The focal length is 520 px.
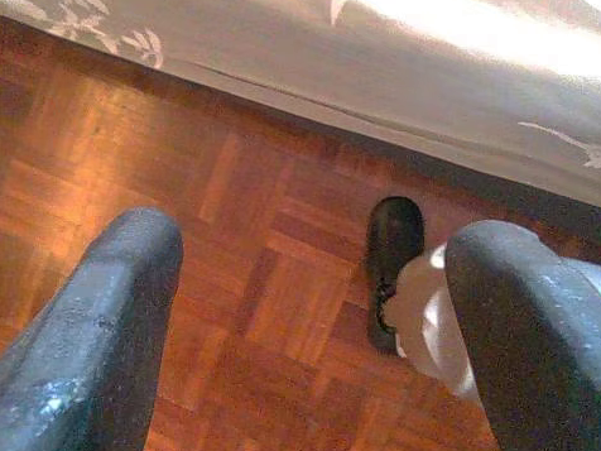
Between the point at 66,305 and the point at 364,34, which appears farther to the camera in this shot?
the point at 364,34

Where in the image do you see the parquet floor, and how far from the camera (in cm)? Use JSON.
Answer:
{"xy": [62, 140], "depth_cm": 68.4}

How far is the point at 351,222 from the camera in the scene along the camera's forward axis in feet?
2.221

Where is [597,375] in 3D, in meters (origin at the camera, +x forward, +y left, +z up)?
(0.062, -0.035, -0.018)

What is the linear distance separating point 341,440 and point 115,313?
712 millimetres

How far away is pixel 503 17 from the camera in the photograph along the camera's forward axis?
0.816 feet

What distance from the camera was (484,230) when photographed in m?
0.095

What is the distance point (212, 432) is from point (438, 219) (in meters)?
0.434

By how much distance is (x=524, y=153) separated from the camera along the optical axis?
1.147 feet

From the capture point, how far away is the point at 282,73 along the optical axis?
0.367 meters

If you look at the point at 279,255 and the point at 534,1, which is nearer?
the point at 534,1

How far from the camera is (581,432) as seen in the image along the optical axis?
2.52 inches

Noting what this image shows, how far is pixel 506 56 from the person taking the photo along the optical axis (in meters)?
0.259

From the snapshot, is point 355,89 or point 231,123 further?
point 231,123

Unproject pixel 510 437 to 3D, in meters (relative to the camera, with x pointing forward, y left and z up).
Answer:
(0.083, -0.033, -0.034)

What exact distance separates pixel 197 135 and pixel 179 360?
31.8 centimetres

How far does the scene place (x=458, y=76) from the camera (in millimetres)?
279

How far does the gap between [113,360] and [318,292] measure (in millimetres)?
633
